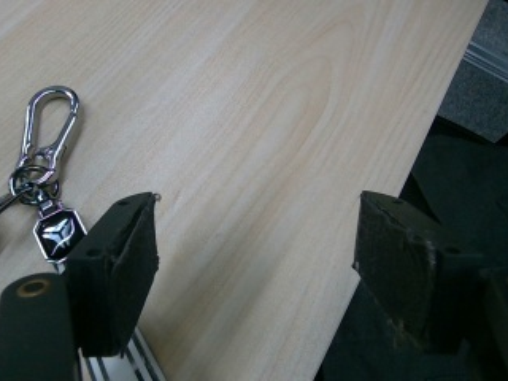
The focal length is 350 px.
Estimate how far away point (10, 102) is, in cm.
14.4
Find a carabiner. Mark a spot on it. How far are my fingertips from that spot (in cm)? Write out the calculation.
Where the fingertips would meet: at (259, 213), depth ≈ 11.4 cm
Carabiner: at (48, 154), depth ≈ 13.5 cm
Ahead = object depth − fingertip depth = 13.5 − 11.4 = 2.1 cm
Right of the fingertips ≈ -8.1 cm
Down from the fingertips ≈ -2.2 cm
Total distance = √(ahead² + right² + down²) = √(2.1² + (-8.1)² + (-2.2)²) = 8.7 cm
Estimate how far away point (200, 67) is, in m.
0.16
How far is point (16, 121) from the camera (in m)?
0.14
